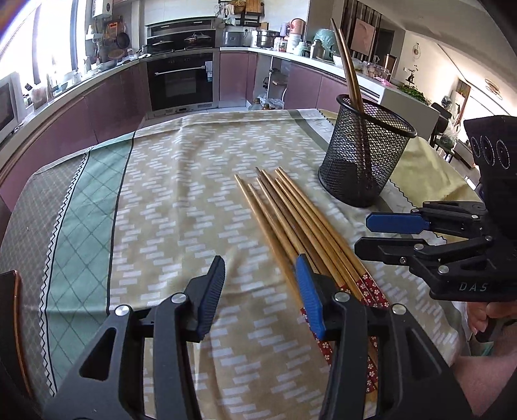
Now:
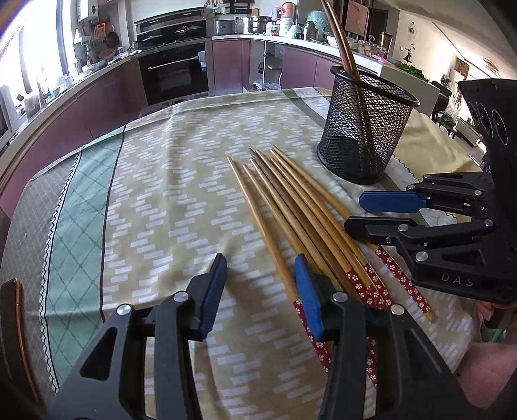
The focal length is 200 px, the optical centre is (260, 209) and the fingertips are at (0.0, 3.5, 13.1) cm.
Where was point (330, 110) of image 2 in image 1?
[333, 137]
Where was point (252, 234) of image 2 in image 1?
[257, 248]
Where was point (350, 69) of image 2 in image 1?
[355, 99]
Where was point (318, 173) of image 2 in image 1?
[318, 196]
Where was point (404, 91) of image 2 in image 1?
[404, 122]
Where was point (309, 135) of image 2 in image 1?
[311, 158]
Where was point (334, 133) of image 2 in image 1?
[335, 158]
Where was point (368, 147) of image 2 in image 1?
[366, 172]
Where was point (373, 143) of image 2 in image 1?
[371, 169]
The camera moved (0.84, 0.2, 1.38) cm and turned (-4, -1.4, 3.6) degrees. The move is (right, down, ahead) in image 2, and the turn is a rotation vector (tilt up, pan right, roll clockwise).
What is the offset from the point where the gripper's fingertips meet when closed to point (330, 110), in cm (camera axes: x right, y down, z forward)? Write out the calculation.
In image 1: (333, 137)
Lens distortion: too large to triangulate
Estimated depth ≈ 16.9 cm
Right of the camera ≈ 6.8 cm
Down from the camera ≈ -9.6 cm
Offset = (right, down, depth) − fingertips = (6.8, -9.6, 16.9) − (0.0, 3.5, 13.1) = (6.8, -13.1, 3.8) cm
Between the fingers? no
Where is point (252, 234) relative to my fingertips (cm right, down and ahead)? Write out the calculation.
In image 1: (257, 248)
Lens distortion: small
With the camera's turn undone = (257, 248) rotated by (4, 1.4, -3.6) degrees = (264, 234)
Disparity in x = 264 − 252 = 12 px
Pixels from centre = 264 − 260 = 4 px
Depth = (focal length × move right − pixels from centre × move ahead) / disparity = (200 × 0.84 − 4 × 1.38) / 12 = (168 − 5.52) / 12 = 162.48 / 12 = 13.5 cm
Right of the camera = (x − centre x) × depth / focal length = (252 − 260) × 13.5 / 200 = -0.5 cm
Down from the camera = (y − centre y) × depth / focal length = (234 − 209) × 13.5 / 200 = 1.7 cm
Offset = (right, down, depth) − fingertips = (-0.5, 1.7, 13.5) − (0.0, 3.5, 13.1) = (-0.5, -1.8, 0.4) cm
Between the fingers? maybe
